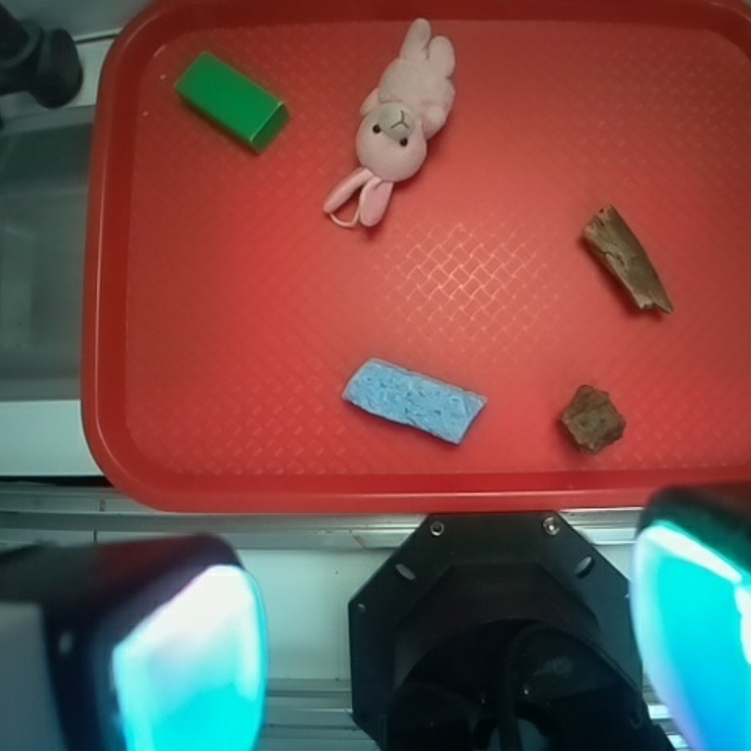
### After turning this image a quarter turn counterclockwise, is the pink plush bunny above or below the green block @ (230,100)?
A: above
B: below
A: above

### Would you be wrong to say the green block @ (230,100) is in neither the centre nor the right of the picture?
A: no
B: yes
A: no

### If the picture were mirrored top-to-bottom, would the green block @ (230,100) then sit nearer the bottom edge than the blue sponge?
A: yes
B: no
A: yes

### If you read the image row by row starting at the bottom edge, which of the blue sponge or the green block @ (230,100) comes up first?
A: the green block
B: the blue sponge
B: the blue sponge

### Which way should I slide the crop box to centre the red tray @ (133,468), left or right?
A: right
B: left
B: left

